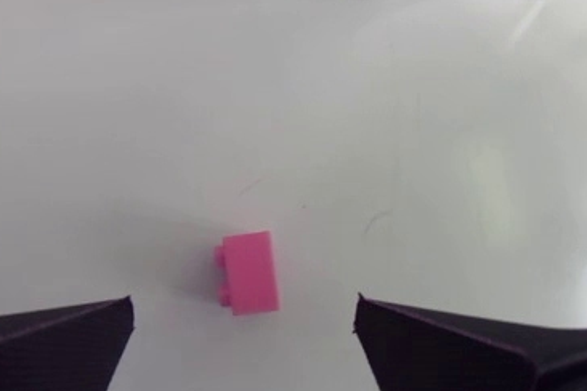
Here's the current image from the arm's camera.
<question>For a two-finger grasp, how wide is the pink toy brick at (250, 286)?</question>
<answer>Around 0.7 in, I'd say.</answer>
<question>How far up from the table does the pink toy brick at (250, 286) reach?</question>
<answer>I'd say 1.3 in.</answer>
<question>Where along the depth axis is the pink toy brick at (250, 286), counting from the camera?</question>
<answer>Depth: 5.5 in.</answer>
